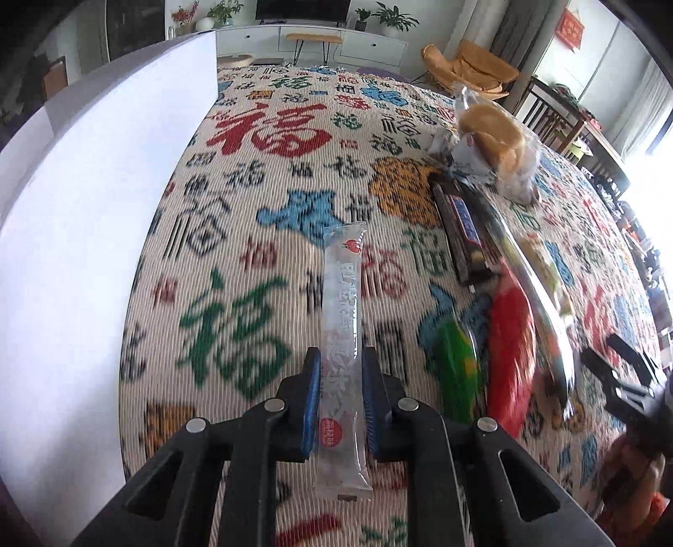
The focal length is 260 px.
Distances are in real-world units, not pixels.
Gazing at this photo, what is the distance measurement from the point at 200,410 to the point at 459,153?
0.28 meters

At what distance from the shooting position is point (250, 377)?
116 millimetres

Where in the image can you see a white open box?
(97, 202)

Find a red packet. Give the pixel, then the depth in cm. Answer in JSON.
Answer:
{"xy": [511, 341], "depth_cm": 12.1}

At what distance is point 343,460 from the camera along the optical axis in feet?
0.29

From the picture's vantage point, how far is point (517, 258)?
0.17 meters

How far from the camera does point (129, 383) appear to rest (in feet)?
0.32

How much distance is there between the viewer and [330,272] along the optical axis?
13.6 centimetres

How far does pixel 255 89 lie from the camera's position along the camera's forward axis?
257 millimetres

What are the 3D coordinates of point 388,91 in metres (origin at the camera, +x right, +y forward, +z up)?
(0.075, 0.315, 0.309)

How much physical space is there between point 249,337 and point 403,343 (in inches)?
3.25

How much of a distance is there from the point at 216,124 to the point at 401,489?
1.089 ft

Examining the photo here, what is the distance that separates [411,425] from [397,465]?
66 millimetres

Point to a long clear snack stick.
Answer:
(343,312)

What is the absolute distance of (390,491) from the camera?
0.10m

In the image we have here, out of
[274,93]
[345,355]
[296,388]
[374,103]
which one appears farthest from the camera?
[374,103]

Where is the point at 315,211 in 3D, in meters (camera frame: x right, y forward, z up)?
(-0.017, 0.169, 0.052)

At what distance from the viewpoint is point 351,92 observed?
287 mm

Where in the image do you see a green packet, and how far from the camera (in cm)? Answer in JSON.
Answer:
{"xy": [457, 370], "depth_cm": 11.8}

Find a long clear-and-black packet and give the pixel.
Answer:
(526, 269)

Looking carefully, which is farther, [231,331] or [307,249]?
[307,249]

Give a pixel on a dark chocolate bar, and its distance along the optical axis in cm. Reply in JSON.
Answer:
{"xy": [461, 232], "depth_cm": 16.5}

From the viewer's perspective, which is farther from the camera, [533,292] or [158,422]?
[533,292]
